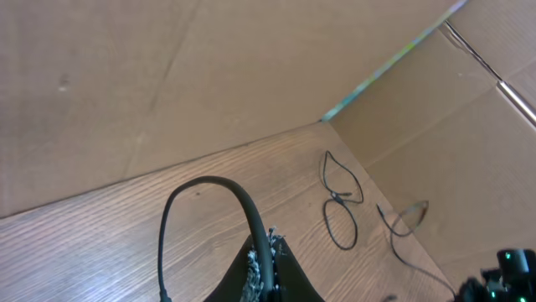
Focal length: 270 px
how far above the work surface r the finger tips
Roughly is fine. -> 37 centimetres.
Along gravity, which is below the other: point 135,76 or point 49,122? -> Point 49,122.
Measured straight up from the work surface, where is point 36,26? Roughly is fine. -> 29 centimetres.
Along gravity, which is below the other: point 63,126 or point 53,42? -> Point 63,126.
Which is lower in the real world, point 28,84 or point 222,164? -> Point 222,164.
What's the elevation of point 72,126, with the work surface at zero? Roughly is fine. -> 17 centimetres.
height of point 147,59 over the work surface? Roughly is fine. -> 26 centimetres.
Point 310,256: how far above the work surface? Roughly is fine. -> 0 centimetres.
